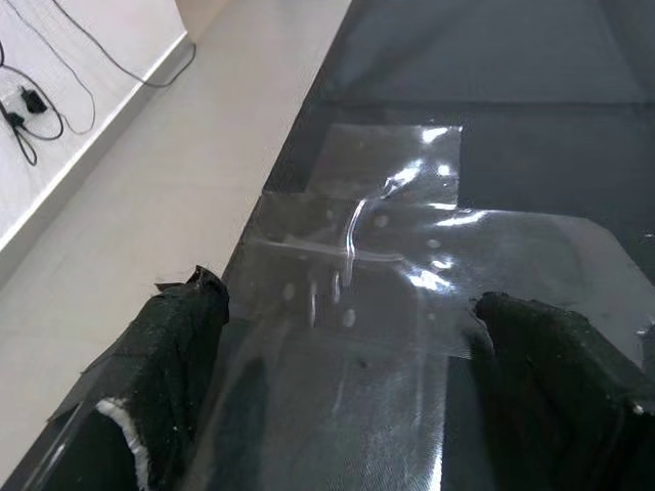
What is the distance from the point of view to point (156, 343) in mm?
69

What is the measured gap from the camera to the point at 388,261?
0.542 feet

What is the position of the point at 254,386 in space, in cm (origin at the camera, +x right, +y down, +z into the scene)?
(-2.5, 4.6, 13.6)

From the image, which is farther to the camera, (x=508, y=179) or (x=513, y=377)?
(x=508, y=179)

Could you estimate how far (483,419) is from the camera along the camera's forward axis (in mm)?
121

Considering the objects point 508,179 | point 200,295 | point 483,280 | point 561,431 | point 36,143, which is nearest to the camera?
point 561,431

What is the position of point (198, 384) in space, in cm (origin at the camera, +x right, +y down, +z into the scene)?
(-2.6, 2.7, 8.2)

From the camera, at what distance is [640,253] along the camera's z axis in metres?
0.155

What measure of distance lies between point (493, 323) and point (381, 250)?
73 millimetres

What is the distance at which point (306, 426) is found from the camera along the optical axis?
0.125 m

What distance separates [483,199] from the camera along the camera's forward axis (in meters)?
0.183

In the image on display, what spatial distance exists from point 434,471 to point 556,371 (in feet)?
0.190

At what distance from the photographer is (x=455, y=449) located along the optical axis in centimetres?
11.7

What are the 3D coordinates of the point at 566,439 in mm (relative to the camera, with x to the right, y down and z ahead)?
(39, 32, 69)

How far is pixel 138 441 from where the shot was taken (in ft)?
0.201

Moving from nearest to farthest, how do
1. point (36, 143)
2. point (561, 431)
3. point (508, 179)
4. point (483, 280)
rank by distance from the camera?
point (561, 431)
point (483, 280)
point (508, 179)
point (36, 143)

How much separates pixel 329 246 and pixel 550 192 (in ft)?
0.326

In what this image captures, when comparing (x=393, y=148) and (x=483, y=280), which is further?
(x=393, y=148)

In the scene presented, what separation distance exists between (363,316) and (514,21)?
0.261 meters

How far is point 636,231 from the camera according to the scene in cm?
16.2

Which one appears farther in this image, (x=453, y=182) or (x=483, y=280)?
(x=453, y=182)

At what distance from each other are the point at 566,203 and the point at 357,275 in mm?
96

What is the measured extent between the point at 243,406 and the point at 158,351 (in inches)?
2.83
